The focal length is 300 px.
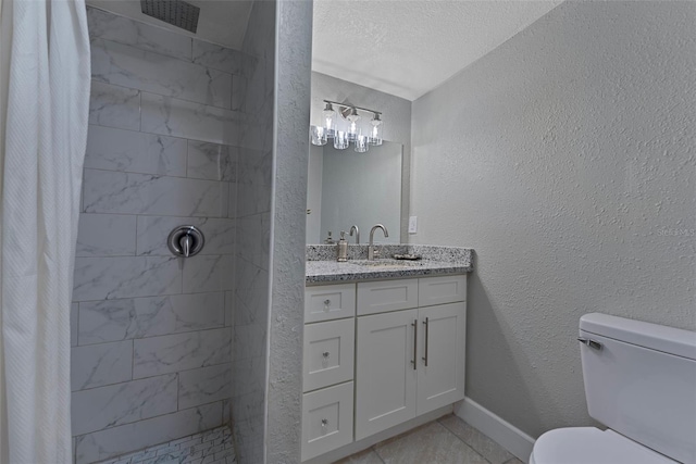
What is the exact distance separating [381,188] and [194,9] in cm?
140

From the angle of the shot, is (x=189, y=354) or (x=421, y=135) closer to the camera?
(x=189, y=354)

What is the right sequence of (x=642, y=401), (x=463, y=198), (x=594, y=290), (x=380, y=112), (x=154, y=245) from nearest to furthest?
(x=642, y=401)
(x=594, y=290)
(x=154, y=245)
(x=463, y=198)
(x=380, y=112)

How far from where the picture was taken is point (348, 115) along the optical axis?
197 cm

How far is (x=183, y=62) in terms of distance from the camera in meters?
1.52

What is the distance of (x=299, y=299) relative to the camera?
927mm

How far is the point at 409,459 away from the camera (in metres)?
1.40

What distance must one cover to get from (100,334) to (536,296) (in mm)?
2005

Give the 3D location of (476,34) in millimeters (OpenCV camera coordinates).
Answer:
(666, -1023, 1546)

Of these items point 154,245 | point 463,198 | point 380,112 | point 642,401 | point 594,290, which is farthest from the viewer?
point 380,112

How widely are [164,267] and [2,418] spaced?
2.84 feet

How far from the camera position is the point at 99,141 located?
135cm

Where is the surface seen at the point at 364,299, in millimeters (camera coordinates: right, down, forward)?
(77, 307, 1360)

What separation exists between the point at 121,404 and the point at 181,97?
1497mm

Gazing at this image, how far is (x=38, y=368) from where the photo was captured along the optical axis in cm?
70

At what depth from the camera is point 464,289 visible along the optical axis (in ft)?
5.67

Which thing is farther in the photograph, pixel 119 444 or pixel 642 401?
pixel 119 444

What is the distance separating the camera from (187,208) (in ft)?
4.99

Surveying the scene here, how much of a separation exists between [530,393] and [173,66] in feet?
7.71

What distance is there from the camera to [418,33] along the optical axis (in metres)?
1.55

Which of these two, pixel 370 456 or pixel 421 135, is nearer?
pixel 370 456

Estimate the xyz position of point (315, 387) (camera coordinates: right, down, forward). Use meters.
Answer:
(-0.13, 0.64, 1.24)

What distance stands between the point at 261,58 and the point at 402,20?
79cm
